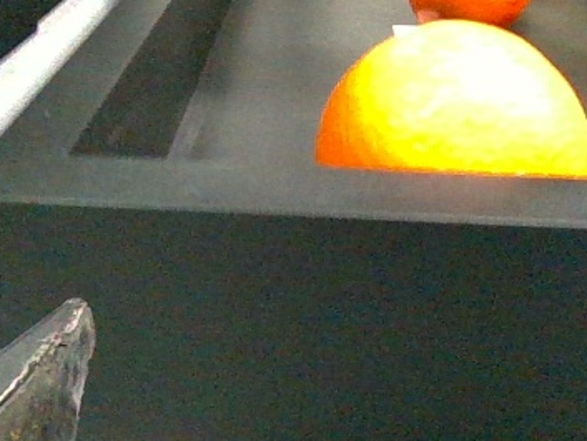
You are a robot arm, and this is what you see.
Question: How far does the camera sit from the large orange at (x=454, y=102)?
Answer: approximately 19.4 centimetres

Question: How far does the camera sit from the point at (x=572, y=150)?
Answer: approximately 19.7 centimetres

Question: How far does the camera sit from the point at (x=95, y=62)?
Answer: approximately 23.4 centimetres

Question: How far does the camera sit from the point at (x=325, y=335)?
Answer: approximately 17.7 centimetres

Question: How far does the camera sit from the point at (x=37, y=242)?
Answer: approximately 16.6 centimetres

